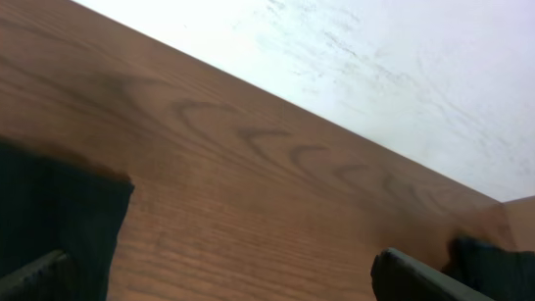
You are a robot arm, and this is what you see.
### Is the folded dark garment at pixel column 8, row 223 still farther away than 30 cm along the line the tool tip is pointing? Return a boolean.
false

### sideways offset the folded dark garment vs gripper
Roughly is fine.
left by 18 cm

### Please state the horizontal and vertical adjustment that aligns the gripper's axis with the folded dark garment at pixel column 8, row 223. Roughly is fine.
left by 18 cm; down by 10 cm

